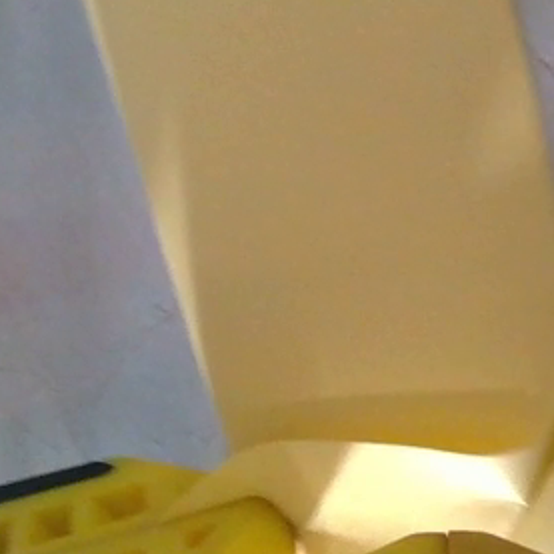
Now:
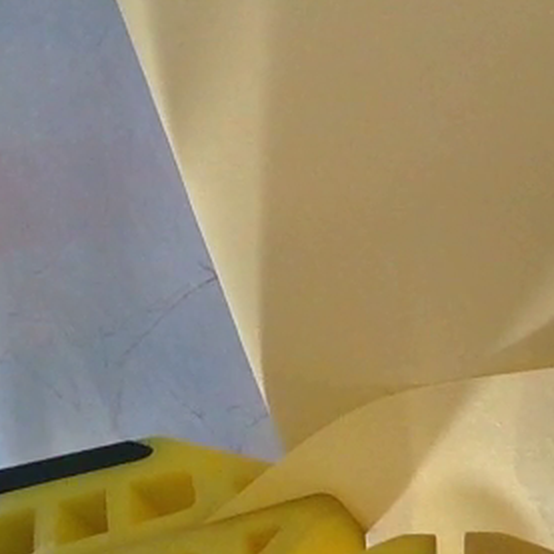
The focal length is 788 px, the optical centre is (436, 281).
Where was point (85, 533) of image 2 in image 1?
[51, 536]
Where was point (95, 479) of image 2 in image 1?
[63, 493]
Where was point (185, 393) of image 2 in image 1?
[151, 427]
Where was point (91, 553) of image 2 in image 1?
[55, 551]
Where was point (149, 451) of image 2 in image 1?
[110, 468]
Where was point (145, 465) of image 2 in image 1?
[105, 480]
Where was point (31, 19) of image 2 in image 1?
[14, 103]
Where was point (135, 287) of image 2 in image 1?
[107, 334]
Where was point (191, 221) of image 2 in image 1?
[151, 272]
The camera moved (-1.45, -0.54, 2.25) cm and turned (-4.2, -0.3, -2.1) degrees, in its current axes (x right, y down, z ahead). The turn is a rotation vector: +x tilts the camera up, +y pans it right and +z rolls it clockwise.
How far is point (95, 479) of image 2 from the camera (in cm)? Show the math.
In image 1: (63, 493)
Lens distortion: small
With the camera's turn undone = (63, 493) rotated by (4.2, 0.3, 2.1) degrees = (68, 418)
Disparity in y = 418 - 479 = -61 px
Pixels from centre = 418 - 281 = 137 px
Depth = (focal length × move down - pixels from centre × move ahead) / disparity = (788 × (-0.54) - 137 × 2.25) / (-61) = (-425.52 - 308.25) / (-61) = -733.77 / (-61) = 12.0 cm
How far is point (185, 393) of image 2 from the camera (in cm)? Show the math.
In image 1: (151, 427)
Lens distortion: small
With the camera's turn undone = (151, 427) rotated by (4.2, 0.3, 2.1) degrees = (155, 357)
Disparity in y = 357 - 393 = -36 px
Pixels from centre = 357 - 281 = 76 px
Depth = (focal length × move down - pixels from centre × move ahead) / disparity = (788 × (-0.54) - 76 × 2.25) / (-36) = (-425.52 - 171) / (-36) = -596.52 / (-36) = 16.6 cm
